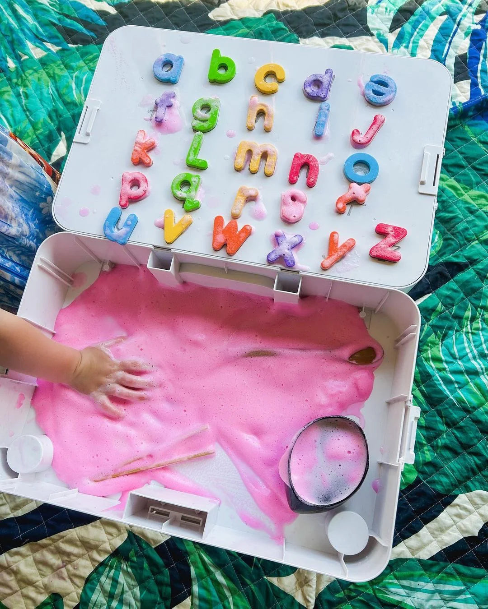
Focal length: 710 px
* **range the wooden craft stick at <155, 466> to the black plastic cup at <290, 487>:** 0.171 meters.
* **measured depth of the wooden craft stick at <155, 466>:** 0.863 meters.
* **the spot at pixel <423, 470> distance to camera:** 0.933 meters.
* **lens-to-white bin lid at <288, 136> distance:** 0.869 meters.
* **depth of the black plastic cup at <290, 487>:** 0.806 meters.
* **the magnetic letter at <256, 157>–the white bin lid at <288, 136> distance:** 0.050 meters.
